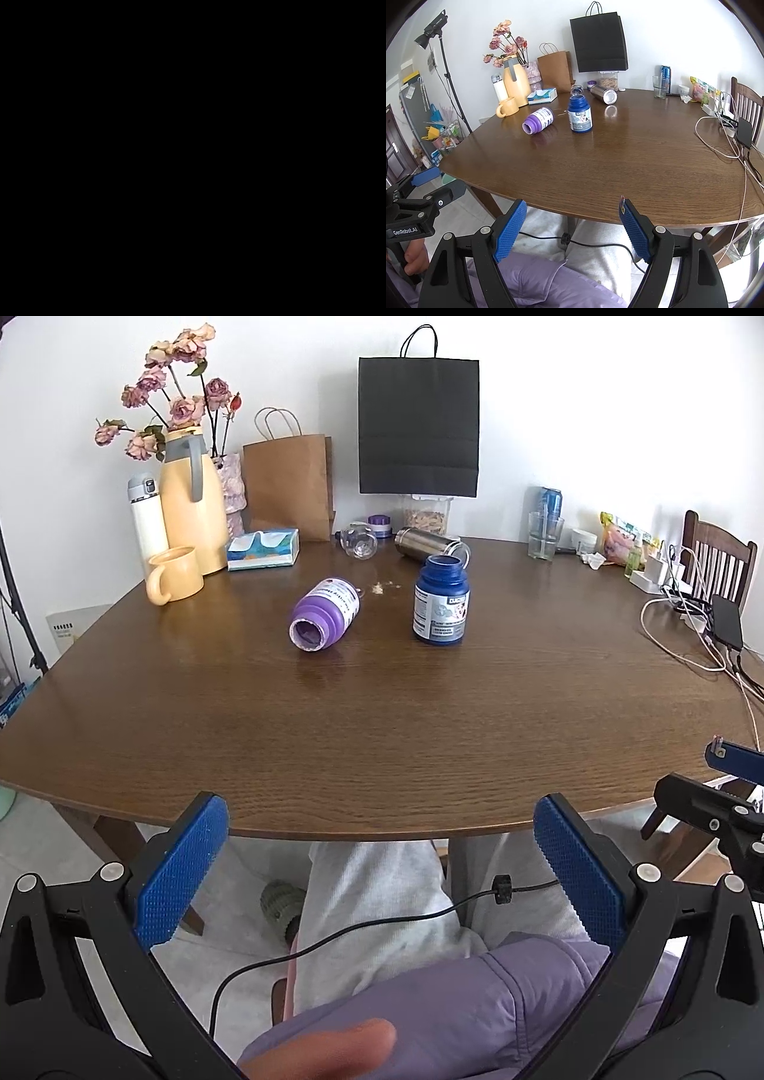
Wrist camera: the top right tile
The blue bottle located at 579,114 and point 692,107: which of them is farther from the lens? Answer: point 692,107
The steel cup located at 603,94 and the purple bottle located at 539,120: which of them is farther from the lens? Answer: the steel cup
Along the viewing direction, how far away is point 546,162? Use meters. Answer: Somewhere near 0.321 m.
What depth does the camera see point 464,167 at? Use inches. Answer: I'd estimate 14.5 in.
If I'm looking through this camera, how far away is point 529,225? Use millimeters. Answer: The camera is 340 mm from point 529,225.
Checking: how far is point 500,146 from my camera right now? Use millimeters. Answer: Looks like 419 mm.
